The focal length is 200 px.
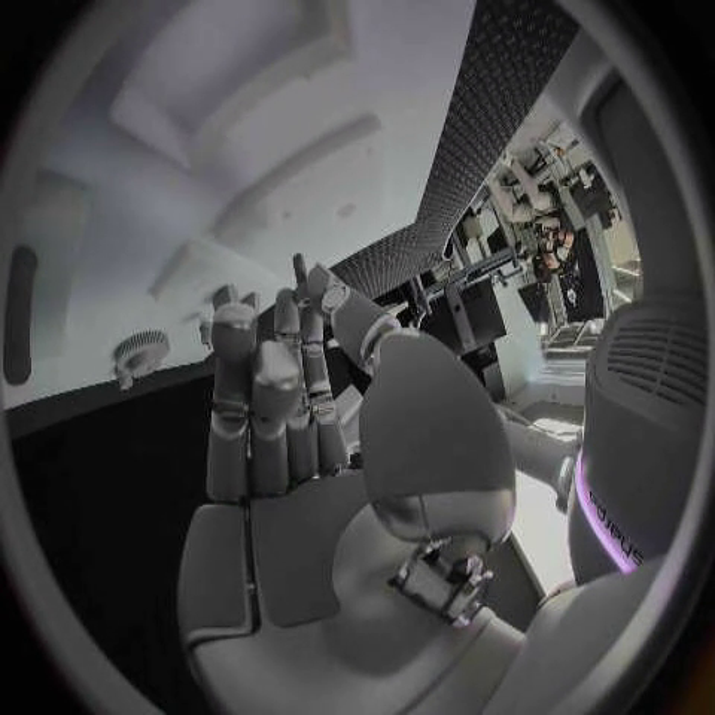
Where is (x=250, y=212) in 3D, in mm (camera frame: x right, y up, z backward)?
(-61, 70, -99)

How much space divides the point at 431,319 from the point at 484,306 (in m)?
0.333

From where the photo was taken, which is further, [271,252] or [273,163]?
[271,252]

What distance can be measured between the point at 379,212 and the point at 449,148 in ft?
0.268

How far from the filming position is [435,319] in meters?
1.152

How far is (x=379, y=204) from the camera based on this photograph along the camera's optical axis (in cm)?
16.2

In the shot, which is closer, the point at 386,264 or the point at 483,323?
the point at 386,264

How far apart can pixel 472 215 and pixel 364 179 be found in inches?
48.21

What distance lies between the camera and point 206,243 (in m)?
0.100

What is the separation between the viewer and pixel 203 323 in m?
0.166

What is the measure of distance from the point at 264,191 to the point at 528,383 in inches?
149.48

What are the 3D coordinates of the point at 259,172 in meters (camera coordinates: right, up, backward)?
(-0.049, 0.078, -0.081)

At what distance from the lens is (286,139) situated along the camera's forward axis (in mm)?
71

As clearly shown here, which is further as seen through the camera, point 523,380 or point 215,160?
point 523,380

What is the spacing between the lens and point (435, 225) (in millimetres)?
271

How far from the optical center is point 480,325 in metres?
1.009

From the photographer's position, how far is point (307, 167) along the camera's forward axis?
9.0 cm
